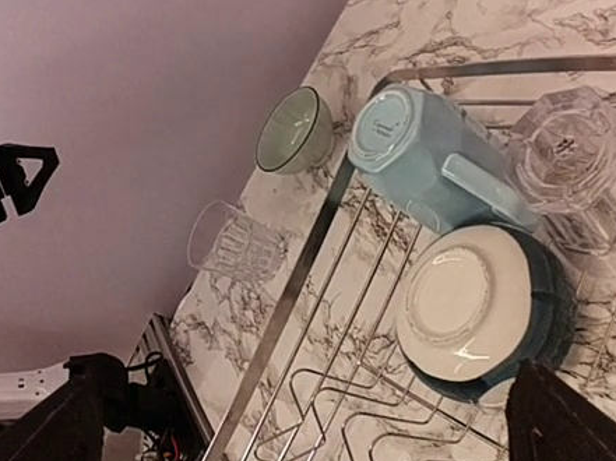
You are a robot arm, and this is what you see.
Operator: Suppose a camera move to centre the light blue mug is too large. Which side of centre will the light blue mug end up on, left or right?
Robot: Left
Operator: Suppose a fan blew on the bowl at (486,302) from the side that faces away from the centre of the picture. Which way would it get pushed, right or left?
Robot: Left
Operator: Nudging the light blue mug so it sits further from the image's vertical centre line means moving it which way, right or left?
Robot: Right
